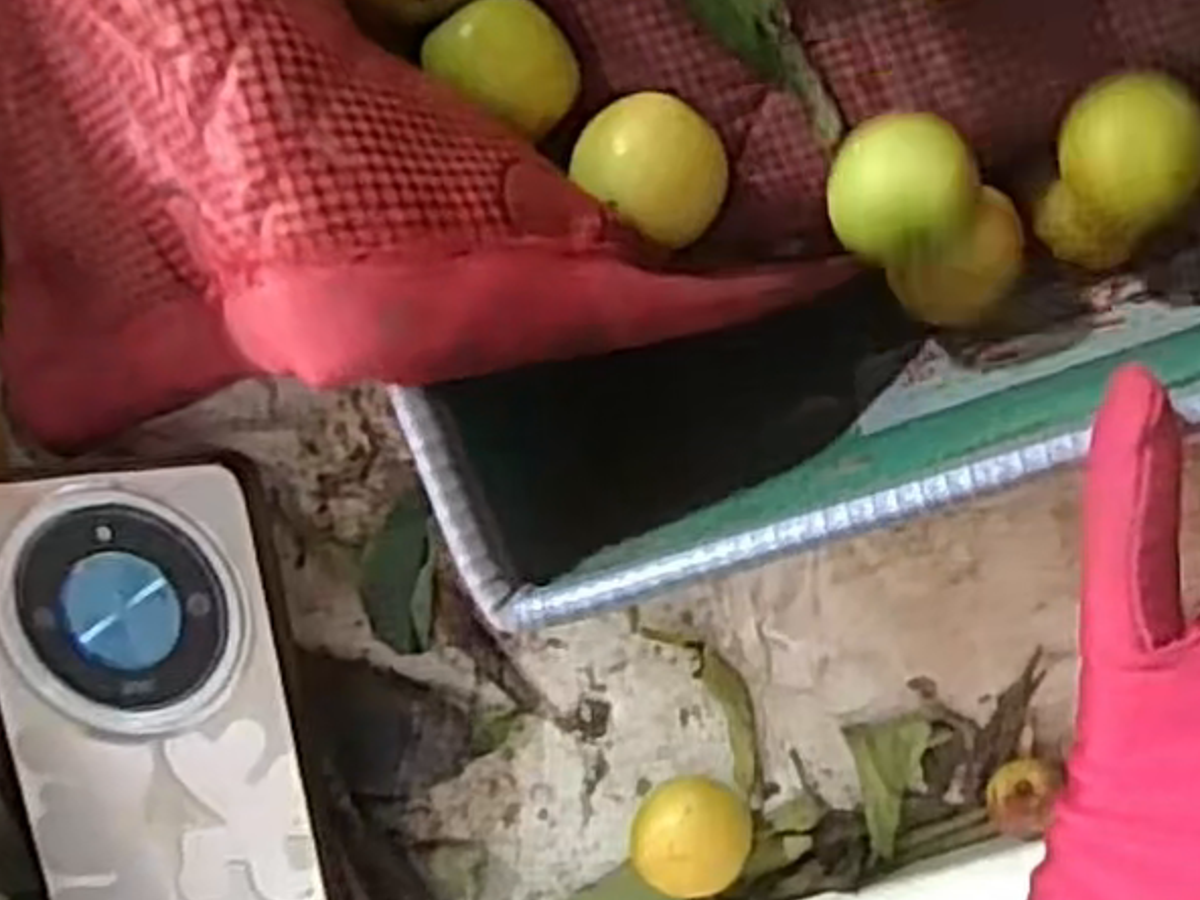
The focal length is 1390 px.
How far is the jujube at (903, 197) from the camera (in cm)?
33.5
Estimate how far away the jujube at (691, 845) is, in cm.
37.5
